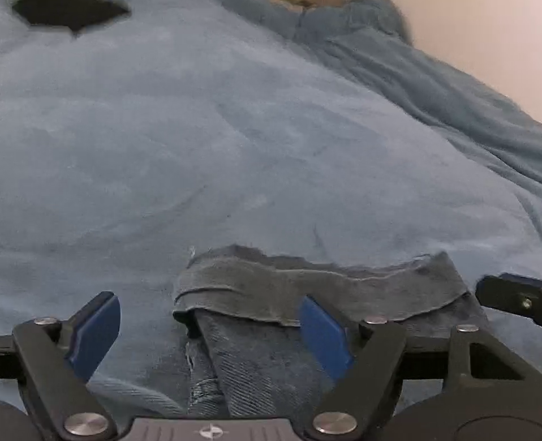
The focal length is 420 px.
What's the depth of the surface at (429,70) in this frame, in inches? ~42.4 inches
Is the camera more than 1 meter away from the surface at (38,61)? Nope
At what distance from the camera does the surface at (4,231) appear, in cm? ~24.0 centimeters
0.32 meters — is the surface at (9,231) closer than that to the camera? Yep
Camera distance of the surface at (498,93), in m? ~1.037 meters
